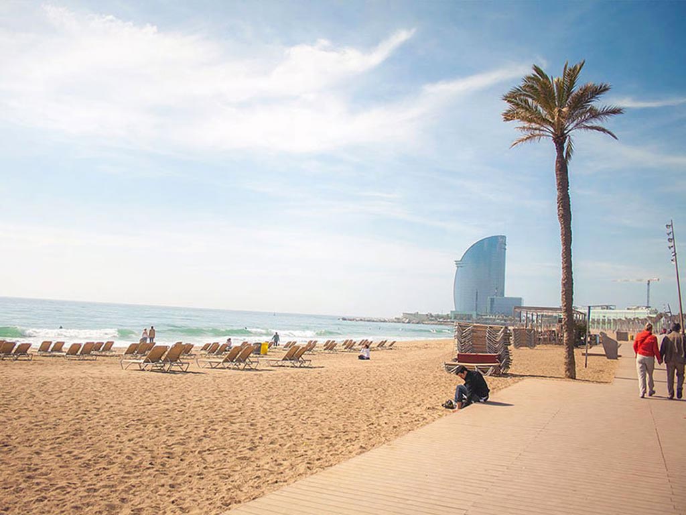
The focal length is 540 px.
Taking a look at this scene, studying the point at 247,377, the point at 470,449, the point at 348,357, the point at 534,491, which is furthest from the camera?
the point at 348,357

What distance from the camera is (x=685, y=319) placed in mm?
43500

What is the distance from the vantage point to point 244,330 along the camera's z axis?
54.8m

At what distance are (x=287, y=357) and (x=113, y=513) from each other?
1370cm

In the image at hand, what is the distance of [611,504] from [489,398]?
18.8 ft

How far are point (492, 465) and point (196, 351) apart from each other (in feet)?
66.4

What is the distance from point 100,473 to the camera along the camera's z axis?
196 inches

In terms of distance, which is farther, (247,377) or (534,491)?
(247,377)

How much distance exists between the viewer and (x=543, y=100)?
559 inches

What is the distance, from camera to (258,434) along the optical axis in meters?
6.79

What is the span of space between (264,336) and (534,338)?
2635 cm

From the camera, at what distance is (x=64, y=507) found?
4.13m

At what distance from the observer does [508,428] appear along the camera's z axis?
22.3ft

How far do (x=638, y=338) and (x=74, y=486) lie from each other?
30.0 ft

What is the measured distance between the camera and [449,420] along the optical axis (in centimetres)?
731

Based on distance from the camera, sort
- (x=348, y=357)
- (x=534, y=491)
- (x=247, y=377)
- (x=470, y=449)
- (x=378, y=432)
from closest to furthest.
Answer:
(x=534, y=491)
(x=470, y=449)
(x=378, y=432)
(x=247, y=377)
(x=348, y=357)

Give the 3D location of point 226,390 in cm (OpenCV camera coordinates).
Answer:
(-233, 265, 1071)

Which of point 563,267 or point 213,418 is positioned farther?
point 563,267

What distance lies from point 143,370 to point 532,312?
1238 inches

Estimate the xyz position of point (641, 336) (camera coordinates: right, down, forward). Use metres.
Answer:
(5.28, 1.39, 9.52)

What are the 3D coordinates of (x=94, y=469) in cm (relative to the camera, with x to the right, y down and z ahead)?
(-235, 200, 509)

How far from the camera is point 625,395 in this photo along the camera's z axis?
10406 millimetres
